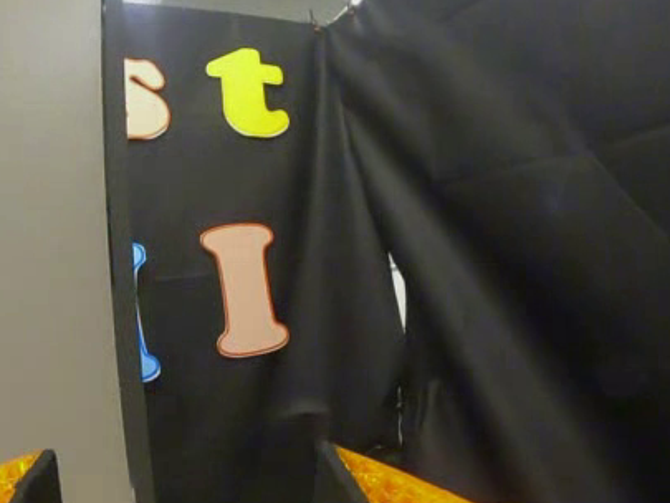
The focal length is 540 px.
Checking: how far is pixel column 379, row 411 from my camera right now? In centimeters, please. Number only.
121.5
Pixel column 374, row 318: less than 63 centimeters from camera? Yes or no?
No
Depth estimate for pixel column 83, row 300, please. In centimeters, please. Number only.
33.9
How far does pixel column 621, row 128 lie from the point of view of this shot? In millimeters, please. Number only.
726
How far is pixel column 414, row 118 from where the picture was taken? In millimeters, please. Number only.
1117
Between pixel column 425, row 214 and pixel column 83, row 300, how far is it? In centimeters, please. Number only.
88.7
